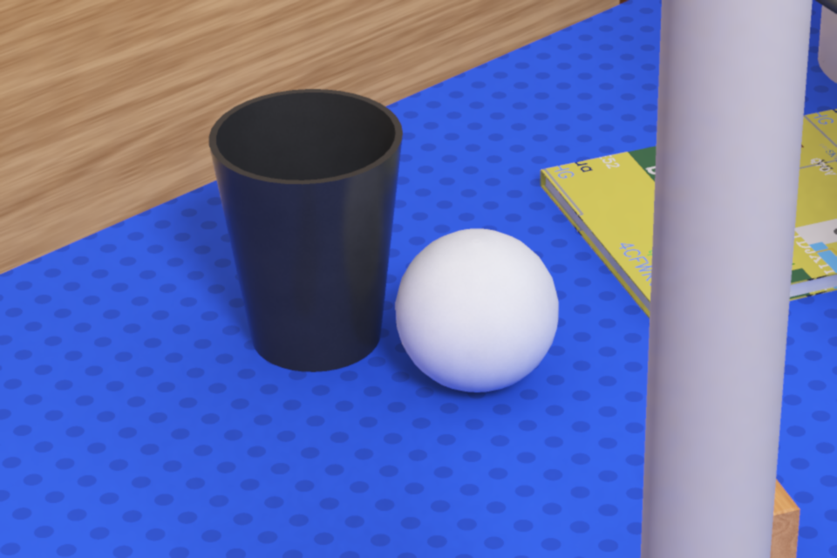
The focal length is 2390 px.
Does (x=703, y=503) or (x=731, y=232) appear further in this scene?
(x=703, y=503)

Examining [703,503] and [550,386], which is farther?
[550,386]

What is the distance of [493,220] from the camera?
1.102 m

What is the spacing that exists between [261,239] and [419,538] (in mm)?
142

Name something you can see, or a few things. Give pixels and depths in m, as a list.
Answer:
- cup (309, 226): 0.952 m

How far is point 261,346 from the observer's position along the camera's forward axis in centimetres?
100.7

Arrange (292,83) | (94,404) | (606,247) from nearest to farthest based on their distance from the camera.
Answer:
(94,404), (606,247), (292,83)

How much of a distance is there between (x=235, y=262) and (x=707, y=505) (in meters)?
0.504

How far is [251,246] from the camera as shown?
0.969m

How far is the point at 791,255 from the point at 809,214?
60.5cm

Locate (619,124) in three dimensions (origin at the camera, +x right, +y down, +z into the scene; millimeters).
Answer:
(99, -76, 1175)

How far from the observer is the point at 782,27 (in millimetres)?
451

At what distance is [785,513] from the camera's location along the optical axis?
85.5cm

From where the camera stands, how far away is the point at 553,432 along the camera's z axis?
0.962m

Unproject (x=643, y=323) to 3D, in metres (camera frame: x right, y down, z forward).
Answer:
(0.097, 0.019, 1.027)

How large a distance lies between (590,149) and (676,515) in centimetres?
65.1

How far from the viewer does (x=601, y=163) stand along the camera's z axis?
1.125 m

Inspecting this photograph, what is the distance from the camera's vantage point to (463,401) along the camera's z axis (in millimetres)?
982
